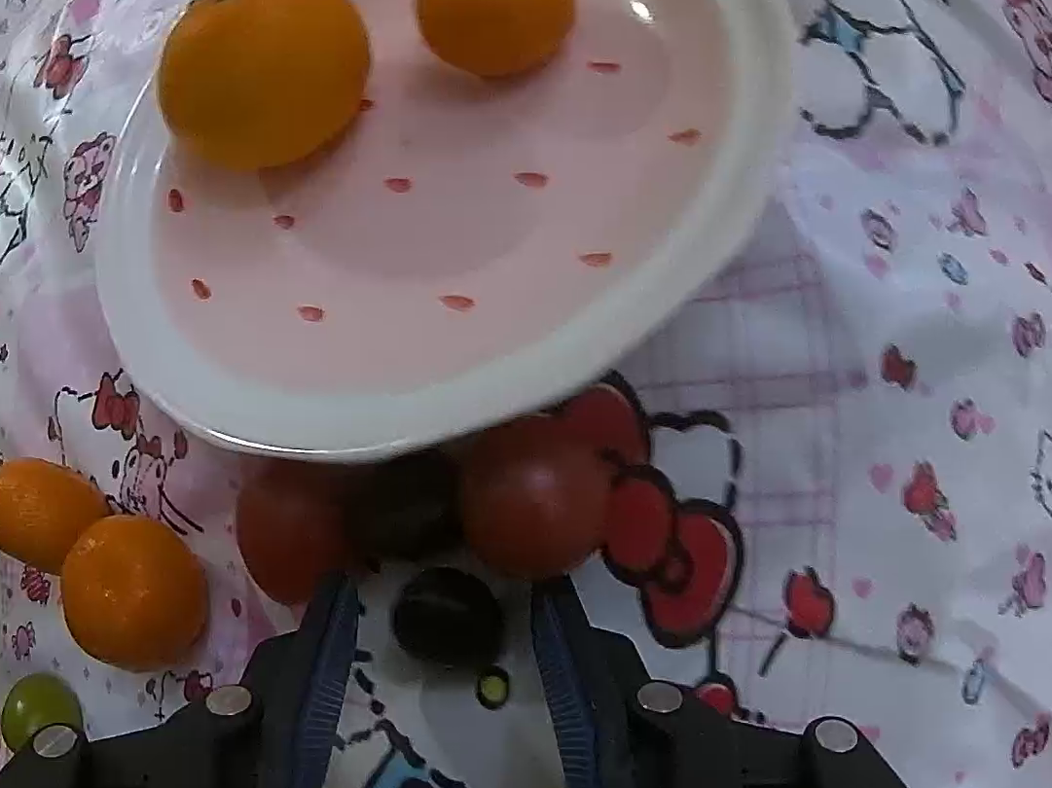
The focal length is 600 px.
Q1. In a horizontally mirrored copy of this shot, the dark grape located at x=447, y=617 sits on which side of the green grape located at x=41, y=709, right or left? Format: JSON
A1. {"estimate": "left"}

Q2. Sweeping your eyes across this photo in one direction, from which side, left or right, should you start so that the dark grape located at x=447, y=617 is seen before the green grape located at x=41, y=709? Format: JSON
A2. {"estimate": "right"}

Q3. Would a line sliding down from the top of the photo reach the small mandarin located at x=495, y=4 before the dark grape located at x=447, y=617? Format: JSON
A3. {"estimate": "yes"}

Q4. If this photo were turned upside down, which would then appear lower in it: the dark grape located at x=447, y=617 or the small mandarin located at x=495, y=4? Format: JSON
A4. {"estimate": "the small mandarin"}

